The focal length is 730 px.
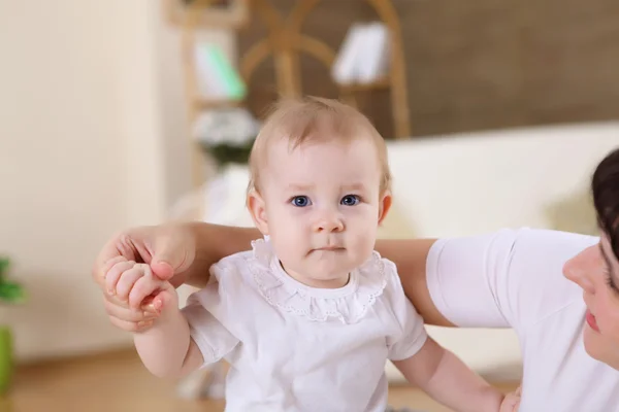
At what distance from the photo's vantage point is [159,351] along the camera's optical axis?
85 cm

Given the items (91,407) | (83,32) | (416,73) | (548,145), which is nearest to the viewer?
(548,145)

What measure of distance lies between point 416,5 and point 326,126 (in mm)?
3698

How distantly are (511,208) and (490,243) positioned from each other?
3.70 ft

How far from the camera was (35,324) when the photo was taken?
331cm

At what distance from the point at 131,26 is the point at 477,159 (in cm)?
191

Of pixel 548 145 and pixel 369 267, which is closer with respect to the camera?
pixel 369 267

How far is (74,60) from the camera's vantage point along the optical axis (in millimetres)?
3266

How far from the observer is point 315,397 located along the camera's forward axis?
932 mm

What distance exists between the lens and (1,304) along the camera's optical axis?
10.4 ft

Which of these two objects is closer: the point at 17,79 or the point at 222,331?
the point at 222,331

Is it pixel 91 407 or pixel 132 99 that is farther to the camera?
pixel 132 99

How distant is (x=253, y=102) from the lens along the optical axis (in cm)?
414

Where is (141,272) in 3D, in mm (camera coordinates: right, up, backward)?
(-188, -74, -821)

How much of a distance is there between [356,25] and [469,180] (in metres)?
2.70

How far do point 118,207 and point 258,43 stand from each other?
52.4 inches

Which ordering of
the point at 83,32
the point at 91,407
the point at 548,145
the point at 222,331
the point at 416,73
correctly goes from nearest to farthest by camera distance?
the point at 222,331
the point at 548,145
the point at 91,407
the point at 83,32
the point at 416,73

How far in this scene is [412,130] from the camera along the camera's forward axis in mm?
4520

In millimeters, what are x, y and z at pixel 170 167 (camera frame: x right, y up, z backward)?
(-662, 185, -3500)

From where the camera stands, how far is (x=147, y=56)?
3383 mm

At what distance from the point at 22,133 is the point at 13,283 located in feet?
2.16

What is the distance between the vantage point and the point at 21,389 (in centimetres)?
297

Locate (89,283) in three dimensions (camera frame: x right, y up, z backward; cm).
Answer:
(-102, -36, -339)
